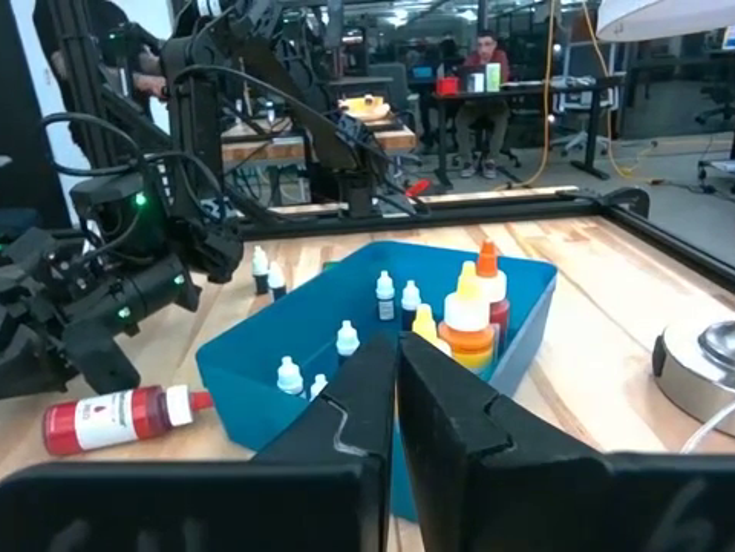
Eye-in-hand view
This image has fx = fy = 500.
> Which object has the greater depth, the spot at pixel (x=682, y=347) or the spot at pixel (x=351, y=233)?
the spot at pixel (x=351, y=233)
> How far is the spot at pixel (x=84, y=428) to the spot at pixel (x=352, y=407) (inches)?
roughly 12.8 inches
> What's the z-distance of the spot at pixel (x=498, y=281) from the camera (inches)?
roughly 12.4 inches
